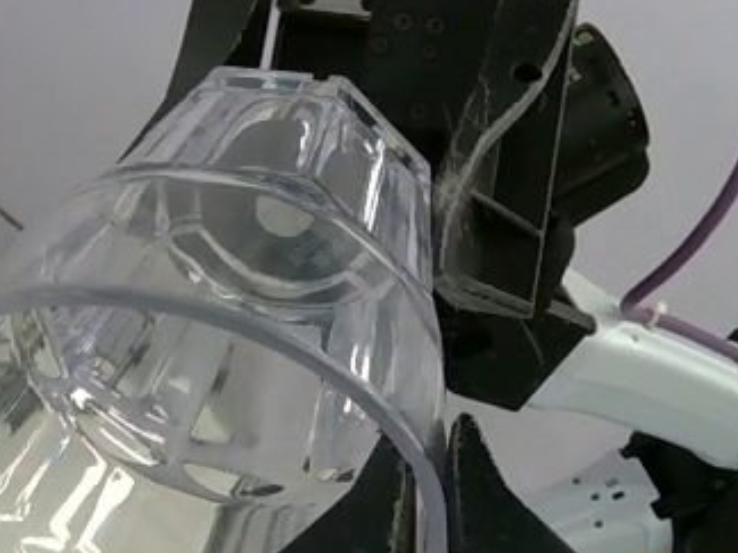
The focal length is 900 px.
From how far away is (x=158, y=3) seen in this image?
736mm

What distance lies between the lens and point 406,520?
0.099m

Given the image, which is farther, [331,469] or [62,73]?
[62,73]

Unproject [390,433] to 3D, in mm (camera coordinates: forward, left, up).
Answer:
(123, -3, -22)

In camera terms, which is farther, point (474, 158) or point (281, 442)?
point (474, 158)

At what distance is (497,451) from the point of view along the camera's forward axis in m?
0.844

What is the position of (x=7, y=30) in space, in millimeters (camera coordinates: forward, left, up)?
(751, 290, 197)

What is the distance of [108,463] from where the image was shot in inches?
6.84

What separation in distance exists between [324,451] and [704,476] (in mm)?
368

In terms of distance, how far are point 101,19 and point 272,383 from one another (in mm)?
635

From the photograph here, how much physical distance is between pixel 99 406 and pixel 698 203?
661 mm

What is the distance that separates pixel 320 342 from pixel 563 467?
76.9 cm

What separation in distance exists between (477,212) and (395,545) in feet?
0.499

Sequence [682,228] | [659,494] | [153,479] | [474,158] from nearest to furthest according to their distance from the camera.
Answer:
[153,479], [474,158], [659,494], [682,228]

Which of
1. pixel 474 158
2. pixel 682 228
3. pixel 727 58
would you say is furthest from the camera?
pixel 682 228

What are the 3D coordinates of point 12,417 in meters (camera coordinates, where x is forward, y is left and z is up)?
(0.161, 0.063, -0.025)

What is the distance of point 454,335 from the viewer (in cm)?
35.7

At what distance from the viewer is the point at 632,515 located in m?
0.497

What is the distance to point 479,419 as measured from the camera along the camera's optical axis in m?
0.830

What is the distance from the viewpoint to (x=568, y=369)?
1.357ft

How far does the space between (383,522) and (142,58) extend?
0.710 metres

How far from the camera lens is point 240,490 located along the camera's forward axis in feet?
0.592

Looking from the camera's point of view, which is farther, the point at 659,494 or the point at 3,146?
the point at 3,146
